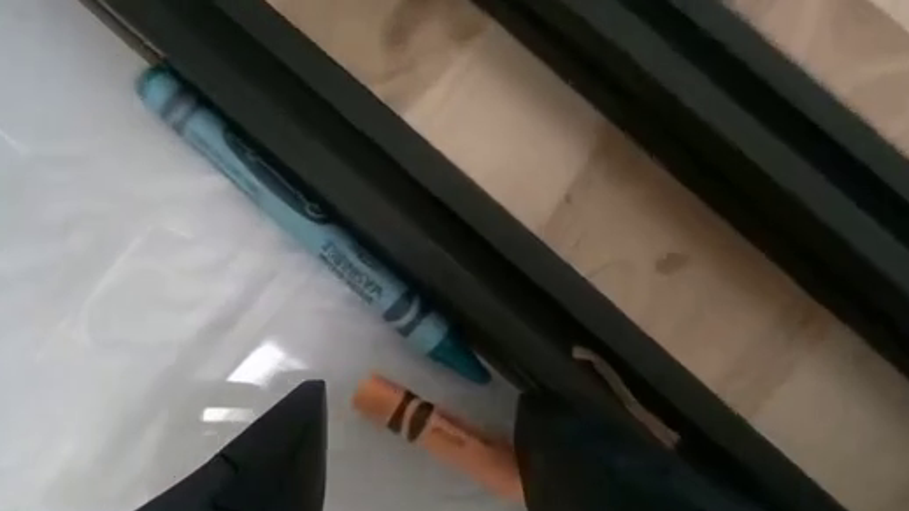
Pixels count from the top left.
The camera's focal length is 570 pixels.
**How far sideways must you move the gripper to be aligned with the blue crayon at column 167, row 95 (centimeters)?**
left 5.4 cm

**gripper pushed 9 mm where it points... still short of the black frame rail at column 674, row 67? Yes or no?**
yes

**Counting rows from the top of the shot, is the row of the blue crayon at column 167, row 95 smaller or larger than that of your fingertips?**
smaller

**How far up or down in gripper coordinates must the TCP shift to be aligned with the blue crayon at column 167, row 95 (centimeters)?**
up 5.8 cm

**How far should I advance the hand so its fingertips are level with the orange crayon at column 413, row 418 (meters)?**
0.006 m

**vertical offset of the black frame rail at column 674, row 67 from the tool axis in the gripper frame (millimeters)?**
up 63 mm

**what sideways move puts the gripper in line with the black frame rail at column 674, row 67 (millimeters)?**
right 45 mm

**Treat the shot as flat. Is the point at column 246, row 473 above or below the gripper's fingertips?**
below

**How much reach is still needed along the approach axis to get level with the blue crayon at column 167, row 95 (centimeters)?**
2.9 cm

